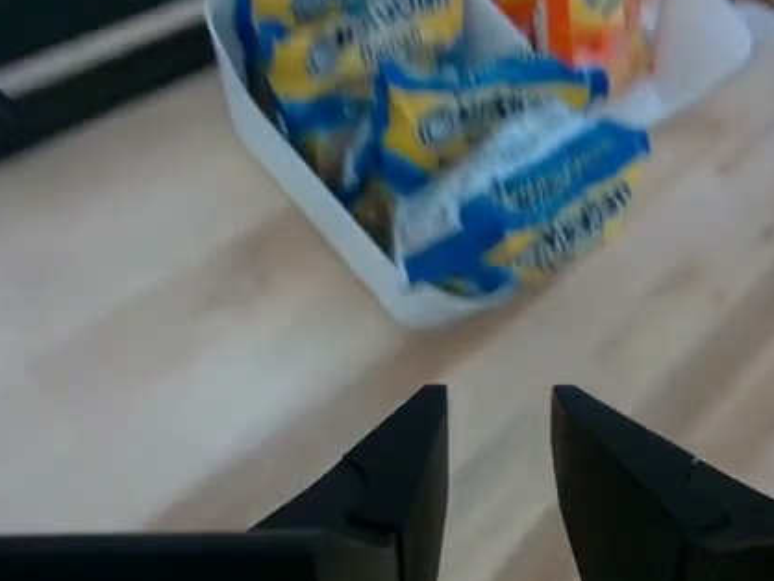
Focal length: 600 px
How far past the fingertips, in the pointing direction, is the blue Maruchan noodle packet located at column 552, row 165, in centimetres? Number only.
18
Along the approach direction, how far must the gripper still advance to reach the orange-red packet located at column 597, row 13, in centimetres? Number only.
28
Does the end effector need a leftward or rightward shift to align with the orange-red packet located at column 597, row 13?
right
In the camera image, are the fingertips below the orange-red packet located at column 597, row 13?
yes
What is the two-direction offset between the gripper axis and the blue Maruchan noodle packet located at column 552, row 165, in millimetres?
right by 39, then up by 23
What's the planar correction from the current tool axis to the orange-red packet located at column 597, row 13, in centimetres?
right by 8, then up by 10
